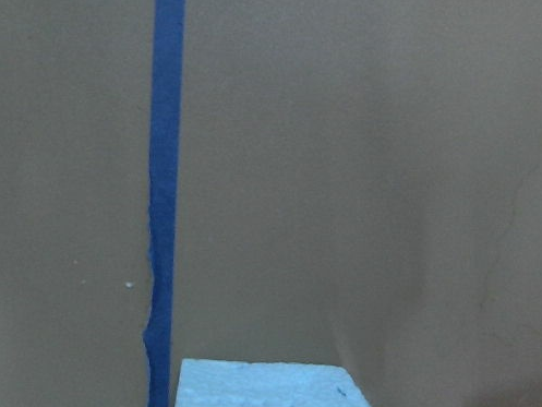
1. From the camera, how far is the point at [540, 11]? I need it in centimeters. Just the number.
18.5
2. The point at [515, 26] and the point at [146, 193]: distance? I need it in centimeters. Just the number.
14.3
3. How far into the scene is the point at [437, 346], counting from the camera? I need it in centimeters. Just the number.
18.9
